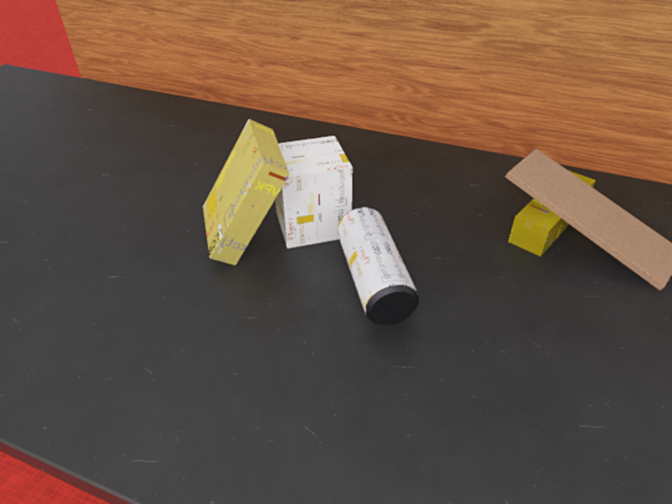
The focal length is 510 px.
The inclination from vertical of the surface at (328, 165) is 89°.
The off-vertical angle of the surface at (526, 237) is 0°.
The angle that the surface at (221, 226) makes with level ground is 58°.
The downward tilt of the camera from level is 41°.
